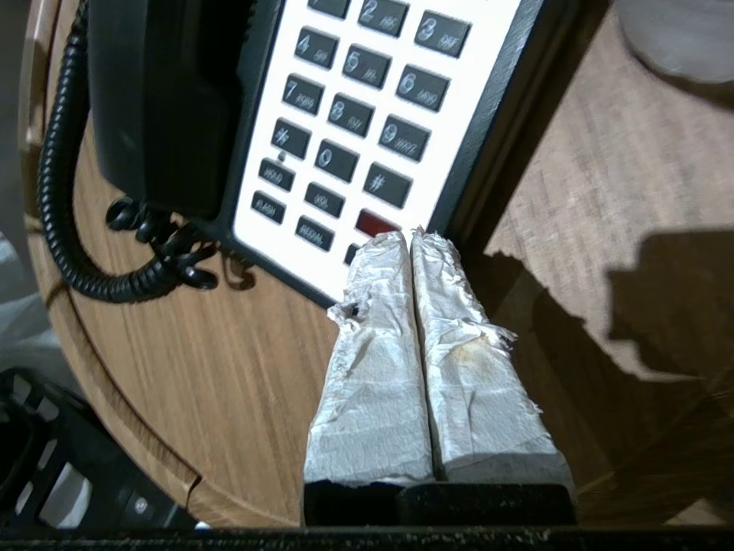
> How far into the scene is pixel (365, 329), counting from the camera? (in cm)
9.3
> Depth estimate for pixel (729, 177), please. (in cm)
14.6
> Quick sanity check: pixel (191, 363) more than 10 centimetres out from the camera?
Yes.
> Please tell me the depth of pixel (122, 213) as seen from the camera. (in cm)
20.0
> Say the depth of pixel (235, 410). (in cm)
24.3
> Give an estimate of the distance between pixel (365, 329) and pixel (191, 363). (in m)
0.190
